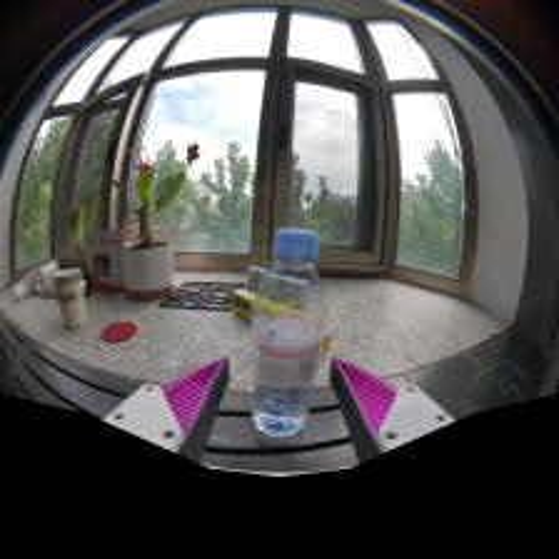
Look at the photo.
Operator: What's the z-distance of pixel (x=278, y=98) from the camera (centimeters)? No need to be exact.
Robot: I'd say 71cm.
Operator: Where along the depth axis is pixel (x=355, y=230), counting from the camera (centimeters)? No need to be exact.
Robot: The depth is 101cm.
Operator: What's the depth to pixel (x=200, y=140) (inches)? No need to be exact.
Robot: About 32in.
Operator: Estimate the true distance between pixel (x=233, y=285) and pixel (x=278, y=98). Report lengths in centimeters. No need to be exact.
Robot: 83cm or so.
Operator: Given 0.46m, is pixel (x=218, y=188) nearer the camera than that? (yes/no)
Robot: No.
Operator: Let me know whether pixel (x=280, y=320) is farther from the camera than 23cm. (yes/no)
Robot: No.
